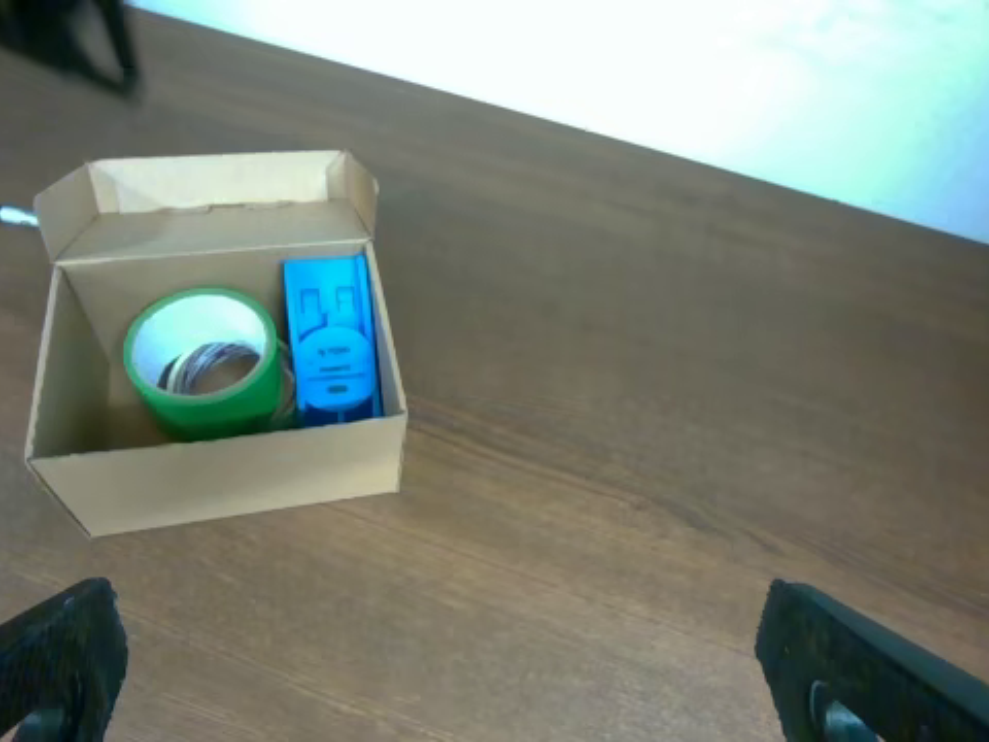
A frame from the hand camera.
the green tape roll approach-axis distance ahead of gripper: 34.3 cm
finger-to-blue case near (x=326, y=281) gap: 36.0 cm
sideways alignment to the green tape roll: left: 16.7 cm
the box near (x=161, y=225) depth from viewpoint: 45.0 cm
